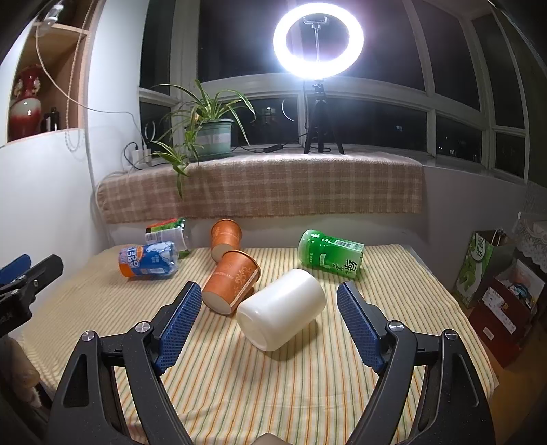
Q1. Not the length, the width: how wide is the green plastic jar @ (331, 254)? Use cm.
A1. 6.1 cm

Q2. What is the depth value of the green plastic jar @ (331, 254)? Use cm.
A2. 35.3 cm

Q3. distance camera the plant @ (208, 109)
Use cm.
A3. 52.1 cm

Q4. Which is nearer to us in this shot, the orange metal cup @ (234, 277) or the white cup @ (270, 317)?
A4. The white cup

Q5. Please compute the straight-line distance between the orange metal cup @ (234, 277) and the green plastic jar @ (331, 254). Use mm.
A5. 170 mm

